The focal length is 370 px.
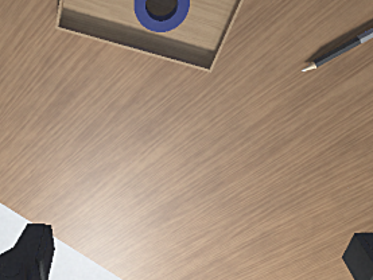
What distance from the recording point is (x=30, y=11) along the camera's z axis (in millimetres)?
365

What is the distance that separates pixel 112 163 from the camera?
0.491 metres

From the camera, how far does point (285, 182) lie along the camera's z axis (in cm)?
53.6

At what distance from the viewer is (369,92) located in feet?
1.529

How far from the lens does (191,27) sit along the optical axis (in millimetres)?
394

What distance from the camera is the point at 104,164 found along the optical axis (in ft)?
1.611

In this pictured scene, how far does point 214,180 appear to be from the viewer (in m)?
0.524
